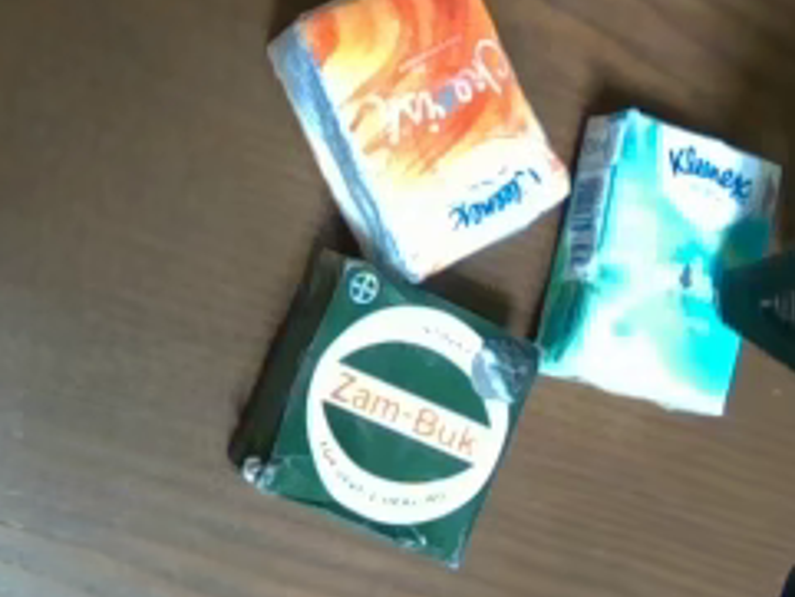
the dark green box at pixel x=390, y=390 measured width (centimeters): 6.6
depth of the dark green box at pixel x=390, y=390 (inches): 10.8
